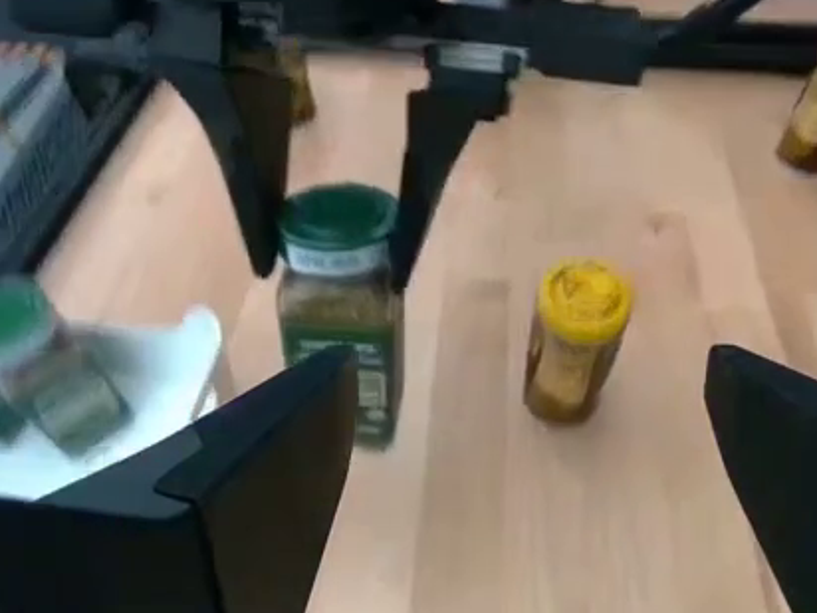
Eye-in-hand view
Q: Does the width of the lid at column 583, row 294 exceed 83 mm?
A: No.
Q: Is the lid at column 583, row 294 positioned nearer to the camera than the green-lidded spice jar at column 338, row 300, or farther away from it? Answer with closer or farther.
A: Farther.
Q: With the green-lidded spice jar at column 338, row 300 as reference, answer right or left: where is the lid at column 583, row 294 in the image?
A: Right.
